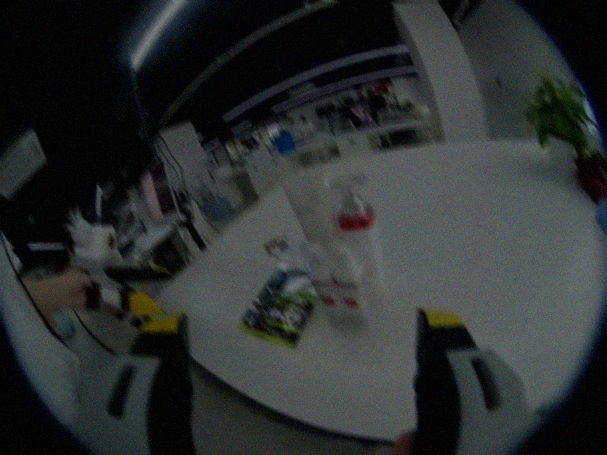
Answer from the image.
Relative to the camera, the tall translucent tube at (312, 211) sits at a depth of 0.226m.
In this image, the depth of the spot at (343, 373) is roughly 0.173m.
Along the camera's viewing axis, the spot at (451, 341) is 0.053m out.
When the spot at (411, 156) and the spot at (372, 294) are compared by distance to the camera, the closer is the spot at (372, 294).
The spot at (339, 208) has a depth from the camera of 0.217m.
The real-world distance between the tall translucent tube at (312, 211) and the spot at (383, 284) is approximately 0.154m.
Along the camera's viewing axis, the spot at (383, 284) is 0.266m out.
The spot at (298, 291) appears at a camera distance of 0.315m.
